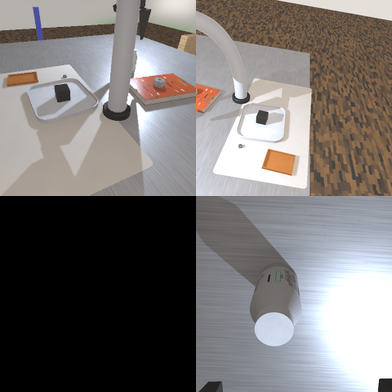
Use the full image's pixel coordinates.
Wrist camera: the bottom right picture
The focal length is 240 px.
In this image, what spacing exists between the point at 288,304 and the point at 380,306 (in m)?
0.15

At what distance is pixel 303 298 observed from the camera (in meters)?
0.29

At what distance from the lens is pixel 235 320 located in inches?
11.75

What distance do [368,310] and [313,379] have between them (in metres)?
0.13

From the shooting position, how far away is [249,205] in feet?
0.81

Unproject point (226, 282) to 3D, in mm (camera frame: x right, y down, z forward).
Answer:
(-79, -14, 278)

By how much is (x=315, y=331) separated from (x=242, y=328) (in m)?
0.09

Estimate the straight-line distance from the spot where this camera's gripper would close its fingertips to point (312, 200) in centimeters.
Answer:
18.4

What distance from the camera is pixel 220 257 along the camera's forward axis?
0.27 metres

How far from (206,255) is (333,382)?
0.792 ft

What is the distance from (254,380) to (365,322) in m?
0.17

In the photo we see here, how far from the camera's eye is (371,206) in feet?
0.82

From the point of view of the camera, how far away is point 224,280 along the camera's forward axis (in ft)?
0.91

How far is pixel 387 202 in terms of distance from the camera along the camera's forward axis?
0.25 metres

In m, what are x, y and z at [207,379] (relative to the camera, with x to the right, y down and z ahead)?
(-0.122, 0.121, 0.334)

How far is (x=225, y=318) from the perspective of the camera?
297 mm

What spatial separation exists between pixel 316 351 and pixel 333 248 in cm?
13.9

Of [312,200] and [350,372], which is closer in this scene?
[312,200]

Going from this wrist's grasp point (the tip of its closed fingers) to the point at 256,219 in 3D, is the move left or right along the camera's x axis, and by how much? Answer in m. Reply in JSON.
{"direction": "left", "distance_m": 0.044}

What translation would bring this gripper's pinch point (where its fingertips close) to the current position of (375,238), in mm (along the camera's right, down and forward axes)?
(85, -115, 124)

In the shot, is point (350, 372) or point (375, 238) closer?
point (375, 238)

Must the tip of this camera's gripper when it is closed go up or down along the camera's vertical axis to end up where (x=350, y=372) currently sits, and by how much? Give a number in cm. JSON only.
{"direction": "down", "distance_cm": 5.6}

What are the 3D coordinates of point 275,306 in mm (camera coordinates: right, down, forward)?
(-14, 10, 185)

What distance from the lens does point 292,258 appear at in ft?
0.89
